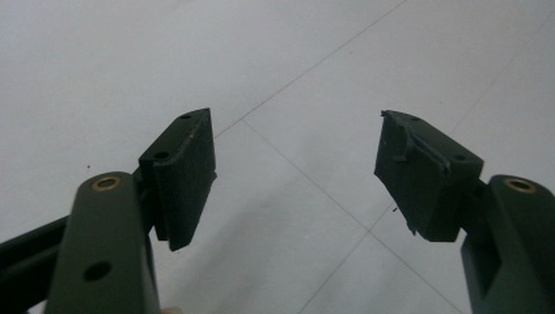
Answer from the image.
Distance from camera to the spot at (x=318, y=162): does it exceed 9.5 inches? (Y/N)

N

which is nearer, the spot at (x=51, y=110) or the spot at (x=211, y=32)

spot at (x=51, y=110)

What's the range from the camera to the spot at (x=249, y=22)? (in inches) Leave out the unit.

8.5

Is the spot at (x=297, y=251) less than 4 inches away from where the picture was taken? (Y/N)

N

Find the difference in distance from the camera, the spot at (x=237, y=67) versus the spot at (x=228, y=278). (in inches) Leave out the unit.

2.7

